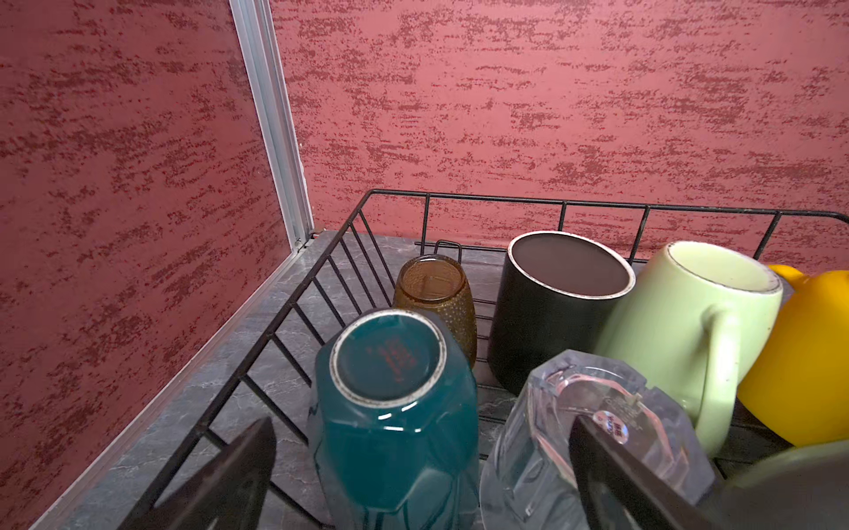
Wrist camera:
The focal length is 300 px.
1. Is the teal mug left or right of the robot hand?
Left
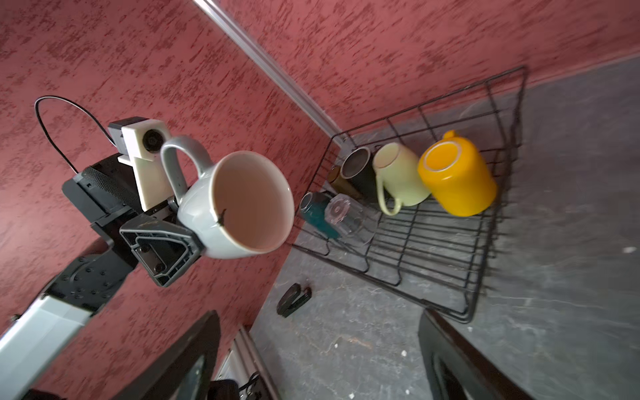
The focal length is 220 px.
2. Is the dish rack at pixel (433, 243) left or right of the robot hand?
Right
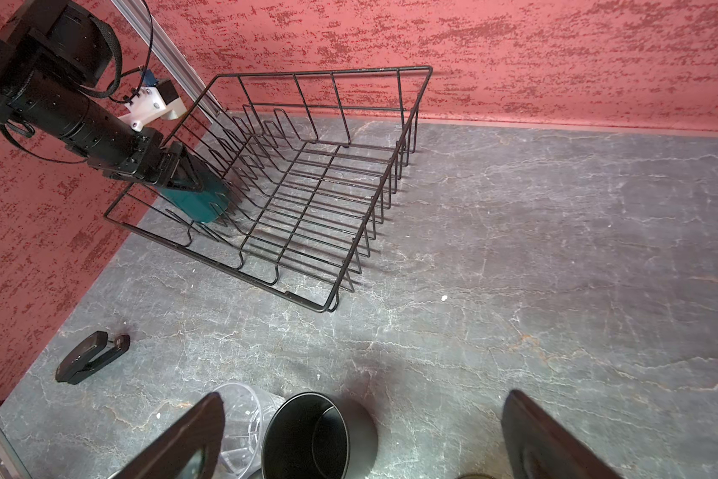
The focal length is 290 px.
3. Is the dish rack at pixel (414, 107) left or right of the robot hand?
Right
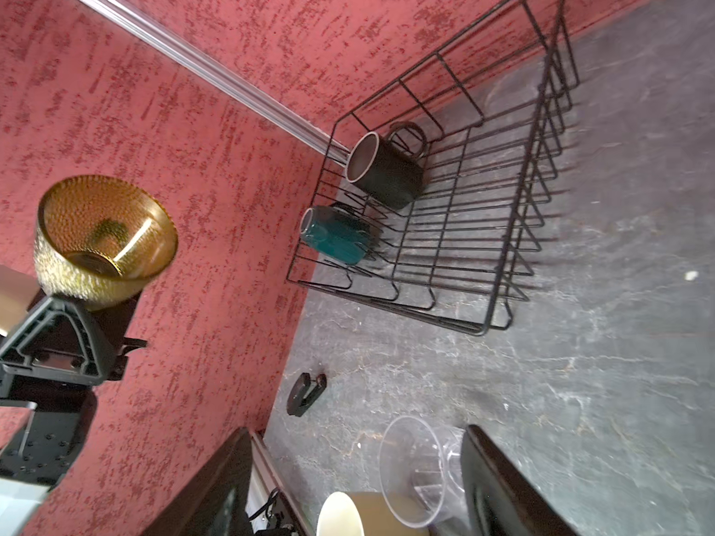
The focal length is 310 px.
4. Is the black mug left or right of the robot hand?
Right
